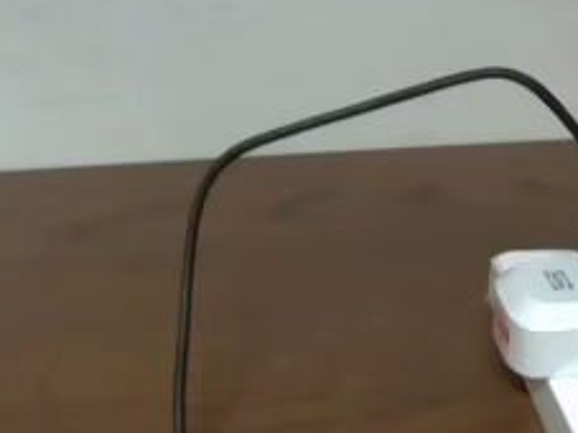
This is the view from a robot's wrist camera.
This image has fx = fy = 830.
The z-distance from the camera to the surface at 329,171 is 23.1 inches.
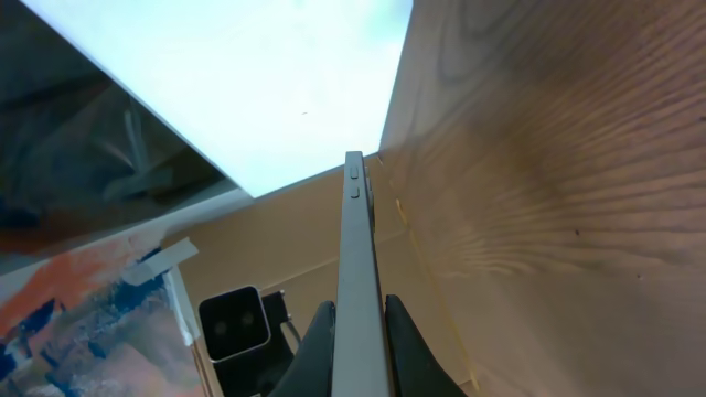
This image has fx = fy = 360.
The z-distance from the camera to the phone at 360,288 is 3.3 inches.
